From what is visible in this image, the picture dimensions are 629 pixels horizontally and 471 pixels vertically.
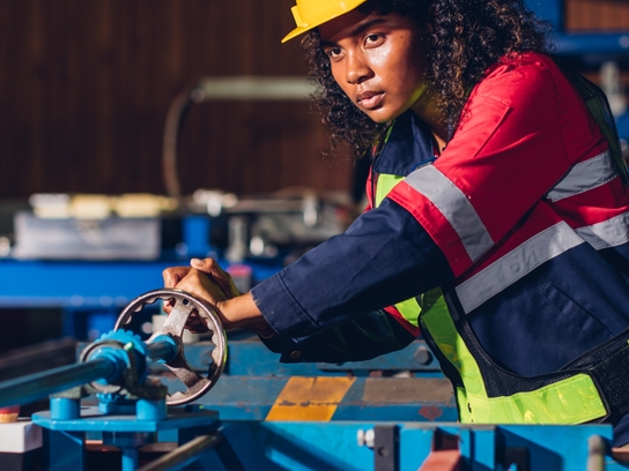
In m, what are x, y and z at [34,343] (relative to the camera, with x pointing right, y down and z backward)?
(-1.78, 0.69, -6.50)

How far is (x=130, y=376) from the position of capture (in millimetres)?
1184

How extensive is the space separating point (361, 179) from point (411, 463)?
3344 millimetres

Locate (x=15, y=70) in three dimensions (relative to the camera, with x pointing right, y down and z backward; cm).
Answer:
(-232, -128, -792)

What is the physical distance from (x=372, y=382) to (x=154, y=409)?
41.3 inches

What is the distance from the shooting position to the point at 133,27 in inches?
309

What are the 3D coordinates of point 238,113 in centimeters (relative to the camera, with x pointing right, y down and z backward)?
(-57, -93, -781)

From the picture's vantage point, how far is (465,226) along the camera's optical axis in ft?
4.19

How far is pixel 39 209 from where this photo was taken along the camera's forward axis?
4239 mm

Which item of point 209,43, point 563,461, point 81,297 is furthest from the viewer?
point 209,43

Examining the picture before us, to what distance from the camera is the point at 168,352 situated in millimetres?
1281

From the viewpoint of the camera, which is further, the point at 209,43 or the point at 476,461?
the point at 209,43

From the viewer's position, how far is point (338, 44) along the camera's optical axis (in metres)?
1.50

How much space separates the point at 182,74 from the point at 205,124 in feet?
1.37

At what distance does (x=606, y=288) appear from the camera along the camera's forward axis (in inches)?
52.7

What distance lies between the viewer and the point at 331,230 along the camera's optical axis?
4.55m

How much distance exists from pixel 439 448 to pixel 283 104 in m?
6.67

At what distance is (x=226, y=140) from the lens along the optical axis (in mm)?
7807

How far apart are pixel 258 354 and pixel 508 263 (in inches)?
38.5

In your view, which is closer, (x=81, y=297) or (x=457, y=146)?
(x=457, y=146)

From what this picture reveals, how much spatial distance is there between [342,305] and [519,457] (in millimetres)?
277

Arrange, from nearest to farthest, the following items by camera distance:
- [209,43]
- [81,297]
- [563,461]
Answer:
[563,461] → [81,297] → [209,43]

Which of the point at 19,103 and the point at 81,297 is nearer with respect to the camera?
the point at 81,297
